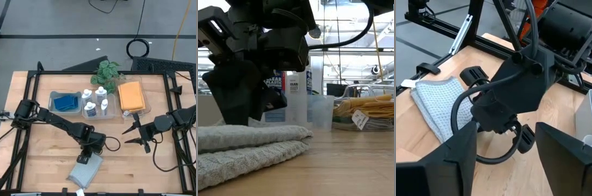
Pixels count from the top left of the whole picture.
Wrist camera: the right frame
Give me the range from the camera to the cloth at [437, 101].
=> 37.7 centimeters
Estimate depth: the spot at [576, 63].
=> 21.5 centimeters
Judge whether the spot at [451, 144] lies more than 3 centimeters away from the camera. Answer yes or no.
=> yes
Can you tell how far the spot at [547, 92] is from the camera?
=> 57.0 centimeters
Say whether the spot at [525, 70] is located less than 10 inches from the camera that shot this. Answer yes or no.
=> yes
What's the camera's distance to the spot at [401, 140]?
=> 30.8 centimeters
